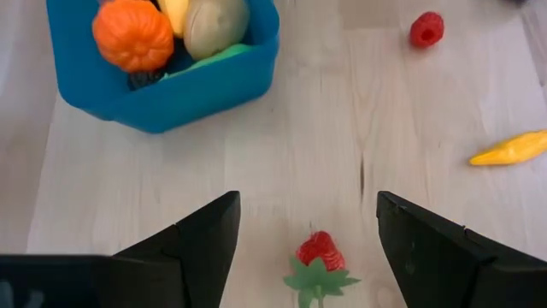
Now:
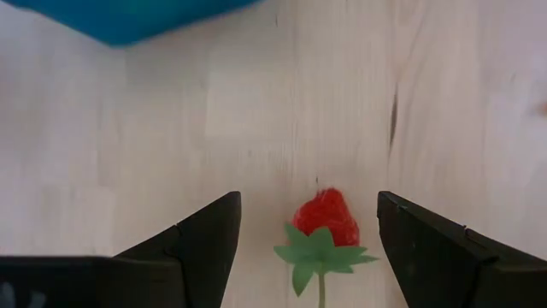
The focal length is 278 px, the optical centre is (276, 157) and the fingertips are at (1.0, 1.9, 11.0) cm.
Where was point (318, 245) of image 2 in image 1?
[315, 271]
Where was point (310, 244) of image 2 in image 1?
[309, 271]
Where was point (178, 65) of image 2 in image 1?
[201, 146]
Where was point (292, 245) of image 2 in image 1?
[296, 274]
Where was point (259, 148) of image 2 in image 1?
[266, 203]
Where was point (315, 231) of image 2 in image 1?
[312, 261]
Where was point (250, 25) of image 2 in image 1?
[254, 114]
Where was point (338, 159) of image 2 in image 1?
[324, 209]
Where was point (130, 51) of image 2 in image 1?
[165, 139]
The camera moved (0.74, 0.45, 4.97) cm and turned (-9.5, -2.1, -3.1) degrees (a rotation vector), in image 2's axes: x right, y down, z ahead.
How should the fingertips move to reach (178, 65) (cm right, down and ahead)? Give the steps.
Same point in image 1: (201, 146)
Lens distortion: small
Without the rotation = (201, 146) rotated by (9.5, 2.1, 3.1) degrees = (212, 96)
Parallax in x = 212 − 178 = 34 px
Pixels from centre = 212 − 276 = -64 px
Depth = (focal length × move right − pixels from centre × move ahead) / parallax = (278 × 0.74 − (-64) × 4.97) / 34 = (205.72 − (-318.08)) / 34 = 523.8 / 34 = 15.4 cm
Right of the camera = (x − centre x) × depth / focal length = (178 − 276) × 15.4 / 278 = -5.4 cm
Down from the camera = (y − centre y) × depth / focal length = (65 − 157) × 15.4 / 278 = -5.1 cm
From the fingertips = (right, down, depth) − fingertips = (-5.4, -5.1, 15.4) − (1.0, 1.9, 11.0) = (-6.4, -7.0, 4.4) cm
Between the fingers? no
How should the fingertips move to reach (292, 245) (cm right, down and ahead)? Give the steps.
Same point in image 1: (296, 274)
Lens distortion: small, but the shift is too small to rely on once the turn is undone
Depth by eye ≈ 12.7 cm
Right of the camera = (x − centre x) × depth / focal length = (292 − 276) × 12.7 / 278 = 0.7 cm
Down from the camera = (y − centre y) × depth / focal length = (245 − 157) × 12.7 / 278 = 4.0 cm
From the fingertips = (right, down, depth) − fingertips = (0.7, 4.0, 12.7) − (1.0, 1.9, 11.0) = (-0.3, 2.1, 1.7) cm
Between the fingers? no
